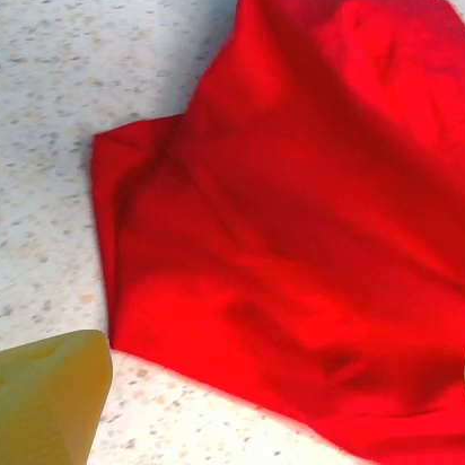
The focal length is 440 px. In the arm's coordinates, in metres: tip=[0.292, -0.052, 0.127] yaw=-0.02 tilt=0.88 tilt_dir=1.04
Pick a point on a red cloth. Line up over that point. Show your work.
Red cloth: at (254, 225)
Where the gripper would land: (155, 332)
Gap right in the picture ≈ 0.042 m
Gap up in the picture ≈ 0.049 m
Picture right, in the arm's axes = (cos(yaw), sin(yaw)) = (cos(-0.02), sin(-0.02)) = (1.000, -0.020)
Picture up, in the arm's axes = (-sin(yaw), cos(yaw)) = (0.020, 1.000)
Move = gap right × picture right + gap up × picture up = 0.042 × (1.000, -0.020) + 0.049 × (0.020, 1.000) = (0.043, 0.048) m
New position = tip + move = (0.292, -0.052) + (0.043, 0.048) = (0.335, -0.004) m
Distance to move = √(0.043² + 0.048²) = 0.064 m
Lined up already (within 0.02 m)? 0.064 ≥ 0.02, so no
